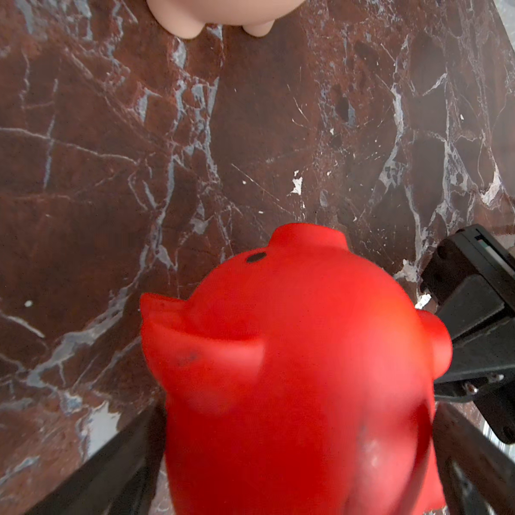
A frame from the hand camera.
<question>Shove the red piggy bank near x=298, y=358 away from the peach-tan piggy bank near x=184, y=16: does it go right or left in this picture?
[a] left [b] right</question>
<answer>b</answer>
<question>If this photo were flipped left-to-right, would the red piggy bank near x=298, y=358 be to the right or left of the peach-tan piggy bank near x=184, y=16?
[a] left [b] right</question>
<answer>a</answer>
<question>First claim: the peach-tan piggy bank near x=184, y=16 is closer to the camera than the red piggy bank near x=298, y=358. Second claim: the red piggy bank near x=298, y=358 is closer to the camera than the peach-tan piggy bank near x=184, y=16. Which should be rejected, the first claim or the second claim?
[a] the first claim [b] the second claim</question>
<answer>a</answer>
<question>After applying np.flipud to the image, which would appear lower, the peach-tan piggy bank near x=184, y=16 or the red piggy bank near x=298, y=358?
[a] the red piggy bank [b] the peach-tan piggy bank</question>
<answer>b</answer>
